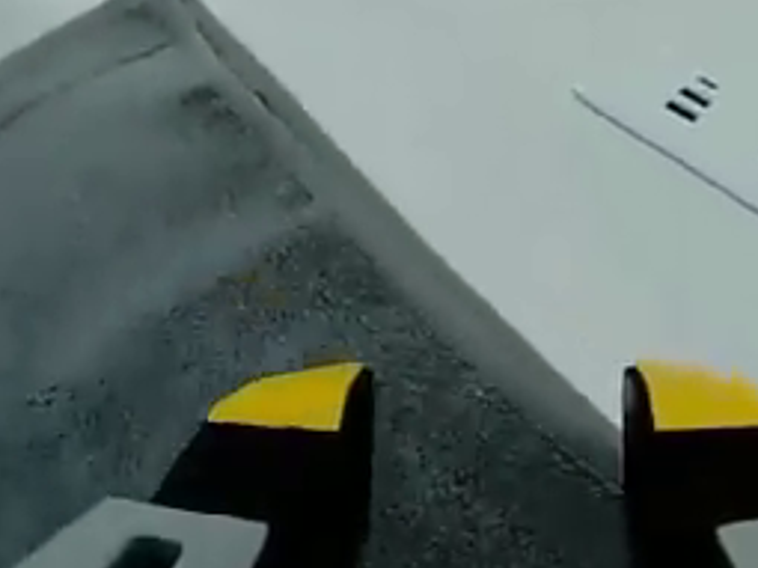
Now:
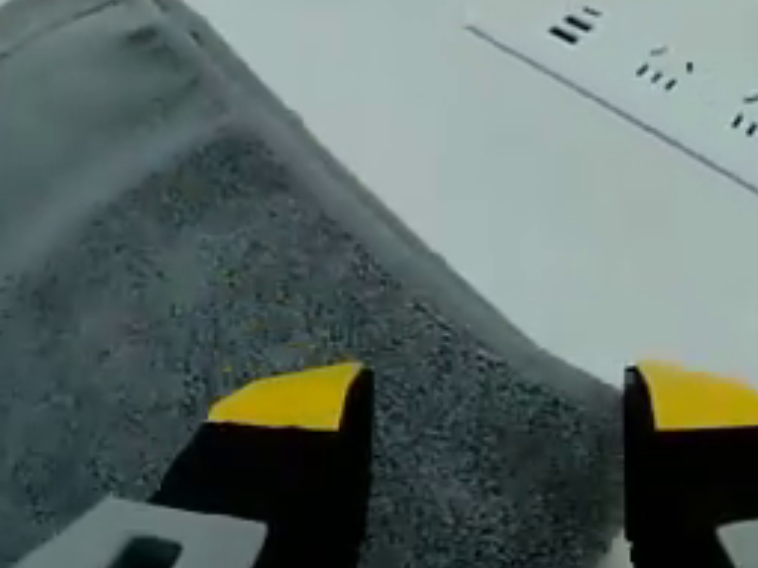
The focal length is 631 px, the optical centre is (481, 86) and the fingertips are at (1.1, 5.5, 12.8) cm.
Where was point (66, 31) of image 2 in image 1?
[112, 77]
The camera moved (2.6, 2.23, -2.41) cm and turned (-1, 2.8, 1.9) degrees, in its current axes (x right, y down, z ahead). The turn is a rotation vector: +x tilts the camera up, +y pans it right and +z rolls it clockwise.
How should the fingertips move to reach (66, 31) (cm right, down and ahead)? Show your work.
Match in image 1: (112, 77)
Lens distortion: too large to triangulate
Depth by eye: about 26.2 cm
Right of the camera: about -20.5 cm
Down from the camera: about -2.8 cm
From the fingertips = (right, down, depth) - fingertips = (-20.5, -2.8, 26.2) - (1.1, 5.5, 12.8) = (-21.6, -8.3, 13.4) cm
Between the fingers? no
